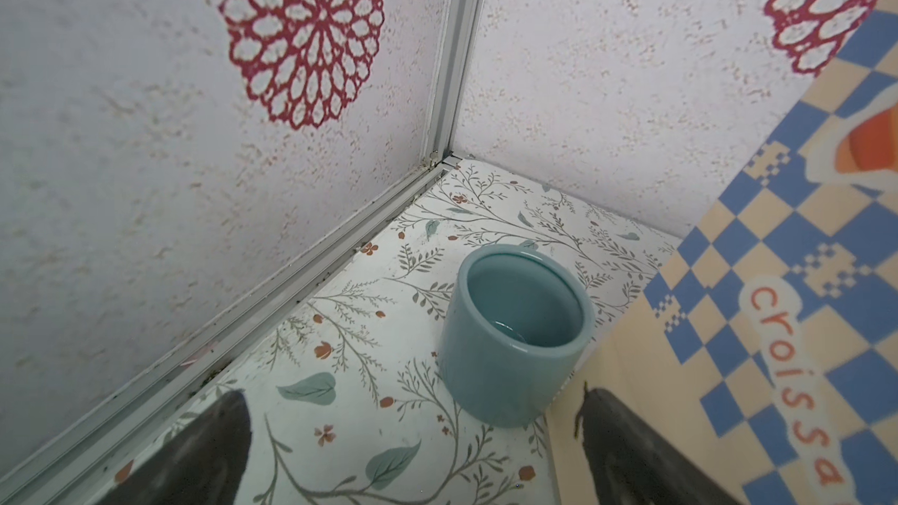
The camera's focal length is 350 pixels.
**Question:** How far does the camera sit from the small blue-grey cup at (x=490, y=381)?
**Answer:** About 18.6 centimeters

